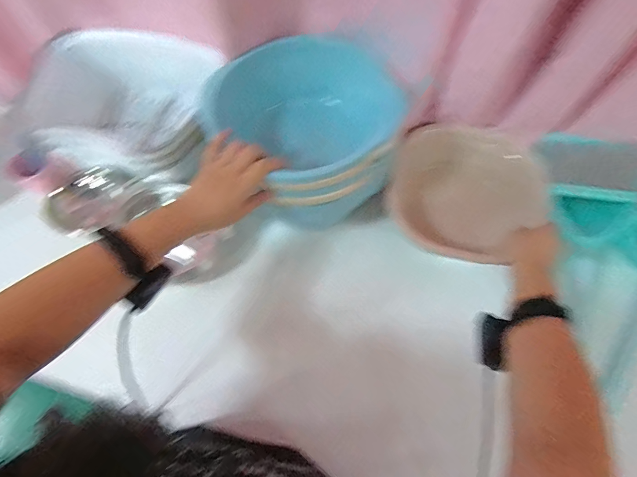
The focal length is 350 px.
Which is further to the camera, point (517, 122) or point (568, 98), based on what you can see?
point (517, 122)

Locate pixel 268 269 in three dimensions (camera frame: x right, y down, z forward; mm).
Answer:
(-91, 55, 636)

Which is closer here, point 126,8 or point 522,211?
point 522,211

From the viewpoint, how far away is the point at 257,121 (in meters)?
0.624

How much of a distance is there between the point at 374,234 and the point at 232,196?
0.896 feet

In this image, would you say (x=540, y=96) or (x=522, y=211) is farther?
(x=522, y=211)

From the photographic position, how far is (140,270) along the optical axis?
16.70 inches

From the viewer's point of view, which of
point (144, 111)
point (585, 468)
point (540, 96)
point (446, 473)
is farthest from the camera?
point (144, 111)

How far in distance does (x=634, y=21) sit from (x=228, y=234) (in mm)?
611

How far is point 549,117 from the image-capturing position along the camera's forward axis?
0.550 meters

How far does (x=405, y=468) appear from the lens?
19.50 inches

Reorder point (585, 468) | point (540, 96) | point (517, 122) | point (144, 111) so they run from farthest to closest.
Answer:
point (144, 111)
point (517, 122)
point (540, 96)
point (585, 468)

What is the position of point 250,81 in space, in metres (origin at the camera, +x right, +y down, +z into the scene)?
(-0.114, -0.263, 0.586)

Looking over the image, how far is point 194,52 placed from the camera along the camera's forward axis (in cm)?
74.3

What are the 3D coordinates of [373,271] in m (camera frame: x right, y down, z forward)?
(0.096, 0.058, 0.617)

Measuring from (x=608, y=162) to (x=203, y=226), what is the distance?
64.1 centimetres

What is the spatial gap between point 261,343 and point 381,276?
0.236 meters

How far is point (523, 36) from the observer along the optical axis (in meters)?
0.441

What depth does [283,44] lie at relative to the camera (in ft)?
1.873

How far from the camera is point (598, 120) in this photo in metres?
0.533

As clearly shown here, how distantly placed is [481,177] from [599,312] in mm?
282

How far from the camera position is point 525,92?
51.7cm

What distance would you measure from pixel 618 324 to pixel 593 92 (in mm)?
338
